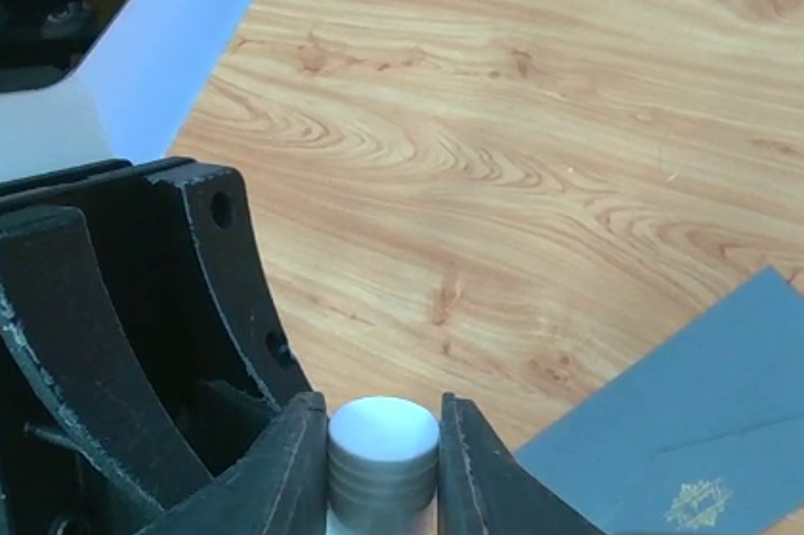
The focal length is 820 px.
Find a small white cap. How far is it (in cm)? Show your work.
Location: (382, 428)
Edges: (383, 398), (383, 516)
Span in the image = 516 - 398 = 118 px
Actual span: about 2.1 cm
Distance = focal length * actual span / span in the image = 820 * 2.1 / 118 = 14.6 cm
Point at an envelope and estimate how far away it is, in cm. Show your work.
Location: (753, 409)
Edges: (655, 350), (779, 518)
Span in the image = sqrt((779 - 655)^2 + (518 - 350)^2) = 209 px
Actual span: about 10.7 cm
Distance = focal length * actual span / span in the image = 820 * 10.7 / 209 = 42.0 cm
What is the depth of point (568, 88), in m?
0.55
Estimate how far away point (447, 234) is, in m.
0.56
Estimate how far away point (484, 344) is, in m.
0.52
